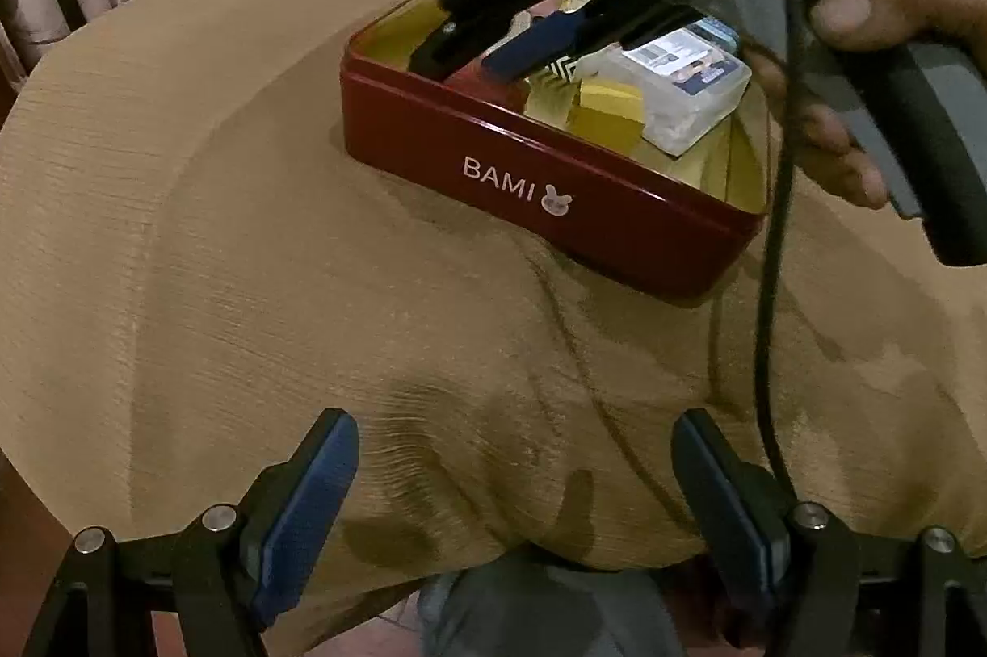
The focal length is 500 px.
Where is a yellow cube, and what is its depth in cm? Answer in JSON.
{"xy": [606, 116], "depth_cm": 20.8}
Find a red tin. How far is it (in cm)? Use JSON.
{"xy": [647, 229], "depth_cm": 17.6}
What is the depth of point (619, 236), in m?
0.184
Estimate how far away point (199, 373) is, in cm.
15.5
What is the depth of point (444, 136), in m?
0.183
